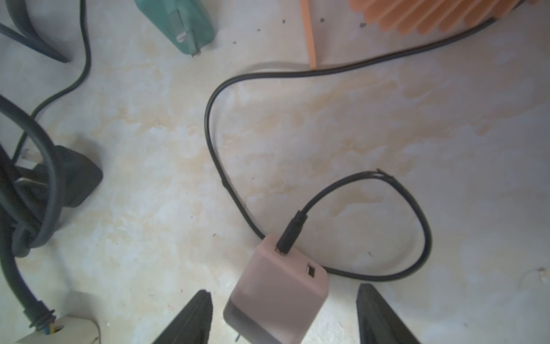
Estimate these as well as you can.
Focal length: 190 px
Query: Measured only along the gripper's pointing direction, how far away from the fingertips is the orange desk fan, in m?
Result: 0.053
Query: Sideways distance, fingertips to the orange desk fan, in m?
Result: right: 0.057
